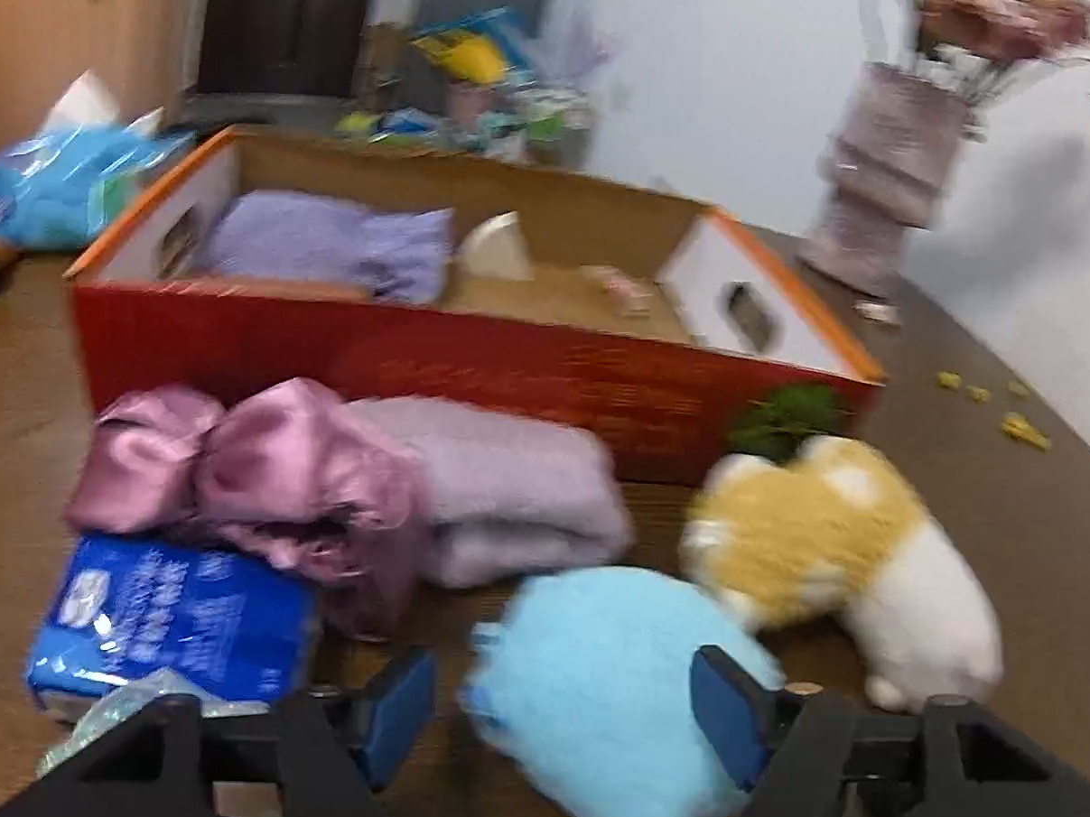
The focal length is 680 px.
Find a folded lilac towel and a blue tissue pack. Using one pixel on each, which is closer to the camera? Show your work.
Folded lilac towel: pixel (515, 488), depth ~ 21.2 cm
Blue tissue pack: pixel (172, 624), depth ~ 15.0 cm
Depths: 15.0 < 21.2
Closer to the camera: blue tissue pack
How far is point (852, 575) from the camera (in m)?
0.221
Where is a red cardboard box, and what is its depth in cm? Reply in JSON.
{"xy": [406, 362], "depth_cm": 22.4}
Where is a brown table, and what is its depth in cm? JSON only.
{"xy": [1066, 615], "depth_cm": 30.9}
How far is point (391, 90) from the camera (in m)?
2.871
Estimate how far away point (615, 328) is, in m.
0.394
